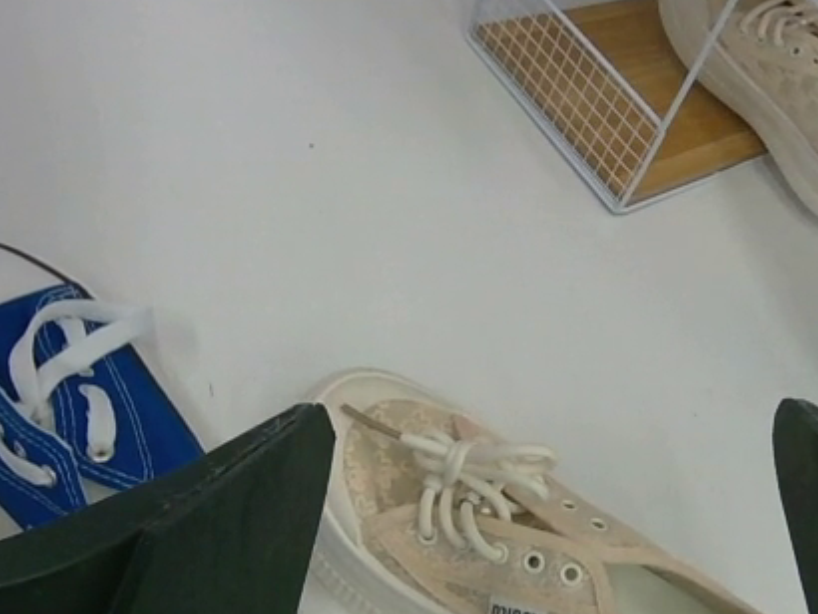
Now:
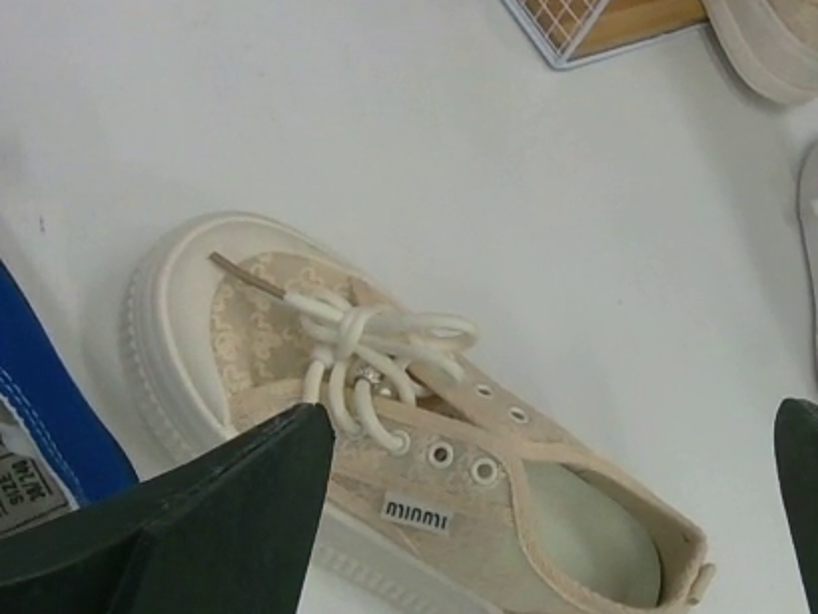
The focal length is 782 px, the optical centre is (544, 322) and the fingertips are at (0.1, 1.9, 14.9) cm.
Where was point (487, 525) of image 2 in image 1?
out of view
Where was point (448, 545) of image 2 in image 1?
out of view
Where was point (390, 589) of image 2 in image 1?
out of view
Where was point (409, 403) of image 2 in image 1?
[506, 519]
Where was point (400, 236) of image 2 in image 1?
[493, 373]
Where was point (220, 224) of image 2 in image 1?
[348, 379]
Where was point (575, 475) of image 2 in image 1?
[657, 576]
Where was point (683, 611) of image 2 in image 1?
out of view
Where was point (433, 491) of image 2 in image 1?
[530, 594]
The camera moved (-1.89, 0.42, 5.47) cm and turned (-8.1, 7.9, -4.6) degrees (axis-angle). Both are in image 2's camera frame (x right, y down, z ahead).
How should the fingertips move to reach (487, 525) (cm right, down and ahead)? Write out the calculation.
Same point in image 1: out of view, so can't triangulate
Depth by eye ≈ 25.9 cm
Right of the camera = (x - centre x) × depth / focal length = (487 - 544) × 25.9 / 782 = -1.9 cm
Down from the camera = (y - centre y) × depth / focal length = (525 - 322) × 25.9 / 782 = 6.7 cm
From the fingertips = (right, down, depth) - fingertips = (-1.9, 6.7, 25.9) - (0.1, 1.9, 14.9) = (-2.0, 4.8, 11.0) cm
Between the fingers? no
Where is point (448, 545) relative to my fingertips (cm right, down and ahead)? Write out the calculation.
Same point in image 1: out of view, so can't triangulate
Depth by eye ≈ 26.5 cm
Right of the camera = (x - centre x) × depth / focal length = (448 - 544) × 26.5 / 782 = -3.3 cm
Down from the camera = (y - centre y) × depth / focal length = (545 - 322) × 26.5 / 782 = 7.6 cm
From the fingertips = (right, down, depth) - fingertips = (-3.3, 7.6, 26.5) - (0.1, 1.9, 14.9) = (-3.4, 5.7, 11.6) cm
Between the fingers? no
